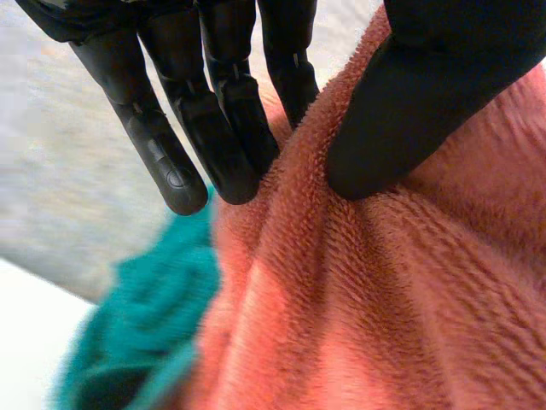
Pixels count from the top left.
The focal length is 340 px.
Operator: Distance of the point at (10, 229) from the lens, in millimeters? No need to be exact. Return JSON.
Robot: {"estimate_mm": 423}
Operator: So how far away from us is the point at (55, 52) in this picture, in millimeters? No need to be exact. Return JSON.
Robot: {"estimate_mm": 412}
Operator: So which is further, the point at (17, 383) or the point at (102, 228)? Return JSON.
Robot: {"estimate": "point at (102, 228)"}
